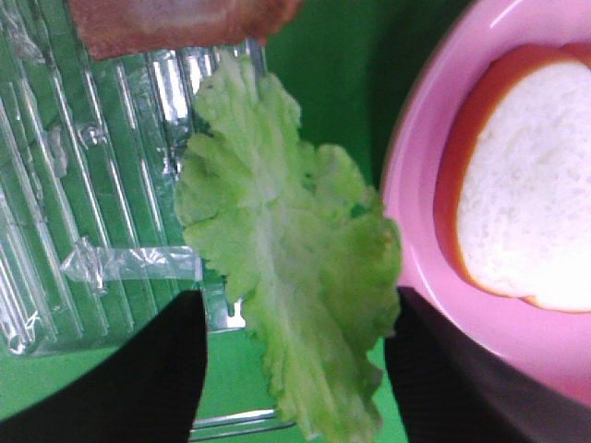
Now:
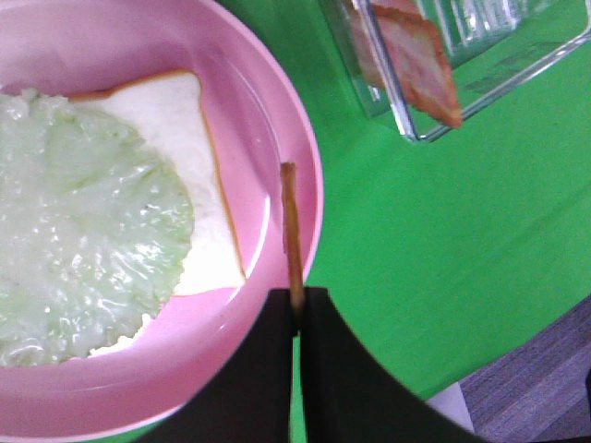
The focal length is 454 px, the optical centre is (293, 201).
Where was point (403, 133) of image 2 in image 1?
out of view
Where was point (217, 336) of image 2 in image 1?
out of view
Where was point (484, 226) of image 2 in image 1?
out of view
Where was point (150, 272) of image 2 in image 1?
out of view
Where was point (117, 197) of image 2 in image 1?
out of view
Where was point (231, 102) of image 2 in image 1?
out of view
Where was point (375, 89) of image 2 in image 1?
out of view
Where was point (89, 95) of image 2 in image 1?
out of view
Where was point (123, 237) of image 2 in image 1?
out of view
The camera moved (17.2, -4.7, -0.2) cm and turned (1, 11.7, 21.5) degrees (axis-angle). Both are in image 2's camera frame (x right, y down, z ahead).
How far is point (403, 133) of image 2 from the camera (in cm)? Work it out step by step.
In image 1: out of view, so can't triangulate
Depth ≈ 22.1 cm
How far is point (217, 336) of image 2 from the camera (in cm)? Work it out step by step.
In image 1: out of view, so can't triangulate
Depth ≈ 24.1 cm
